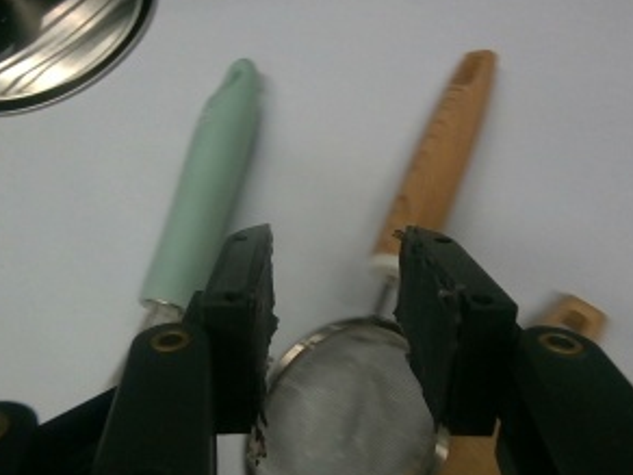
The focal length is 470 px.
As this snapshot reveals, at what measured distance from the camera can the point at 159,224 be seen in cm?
20.5

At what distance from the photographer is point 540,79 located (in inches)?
8.81

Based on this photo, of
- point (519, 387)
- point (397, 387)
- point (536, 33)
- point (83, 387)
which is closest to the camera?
point (519, 387)

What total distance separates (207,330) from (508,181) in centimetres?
16.6

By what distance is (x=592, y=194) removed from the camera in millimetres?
198

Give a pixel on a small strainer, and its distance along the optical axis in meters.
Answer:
(352, 426), 0.151 meters

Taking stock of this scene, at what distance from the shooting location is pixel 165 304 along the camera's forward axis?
0.551ft

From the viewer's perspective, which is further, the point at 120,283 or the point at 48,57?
the point at 48,57

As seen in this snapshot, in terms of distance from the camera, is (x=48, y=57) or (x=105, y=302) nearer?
(x=105, y=302)

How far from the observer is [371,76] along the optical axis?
23.1 cm

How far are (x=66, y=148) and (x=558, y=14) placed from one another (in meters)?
0.25

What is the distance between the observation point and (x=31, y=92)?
0.788 ft

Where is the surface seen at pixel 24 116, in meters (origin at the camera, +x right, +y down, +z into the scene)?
(-0.152, -0.064, 0.238)

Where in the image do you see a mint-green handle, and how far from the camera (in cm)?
(204,189), 18.5 cm

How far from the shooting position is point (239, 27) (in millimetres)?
253

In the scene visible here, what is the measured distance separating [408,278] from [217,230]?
104 millimetres

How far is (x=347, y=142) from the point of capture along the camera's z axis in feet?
0.71

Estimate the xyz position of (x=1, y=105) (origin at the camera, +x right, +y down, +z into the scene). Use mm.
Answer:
(-166, -70, 239)

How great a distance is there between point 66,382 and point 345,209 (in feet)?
0.43
